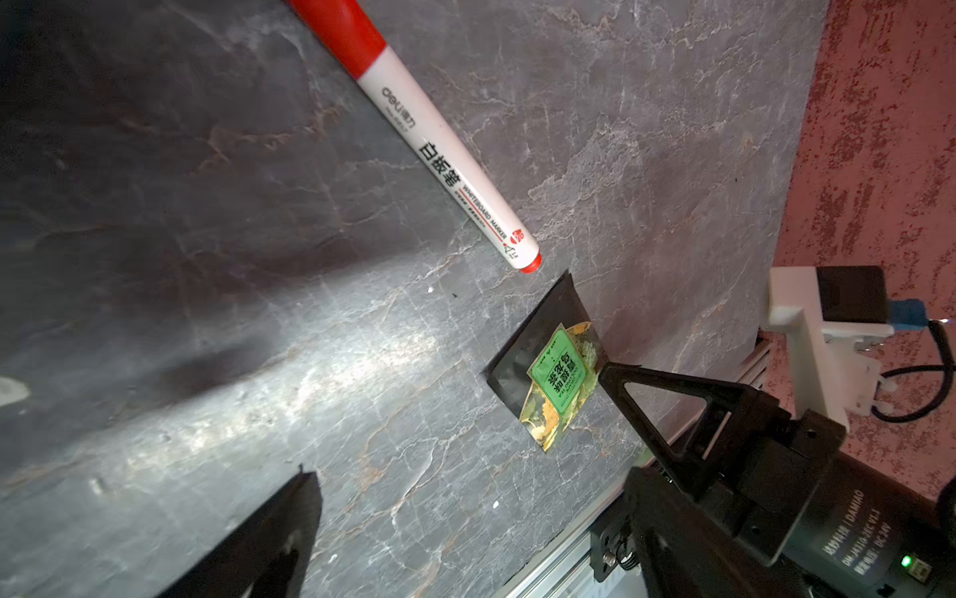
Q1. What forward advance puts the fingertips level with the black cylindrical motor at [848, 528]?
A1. In the pointing direction, the distance still to close between the jaws and the black cylindrical motor at [848, 528] is 2.3 centimetres.

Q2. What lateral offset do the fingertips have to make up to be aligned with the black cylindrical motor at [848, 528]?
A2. The left-right offset of the black cylindrical motor at [848, 528] with respect to the end effector is 15.9 centimetres to the right.

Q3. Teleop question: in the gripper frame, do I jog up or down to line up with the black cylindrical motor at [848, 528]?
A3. For pointing at the black cylindrical motor at [848, 528], the required vertical shift in the gripper's own frame is down.

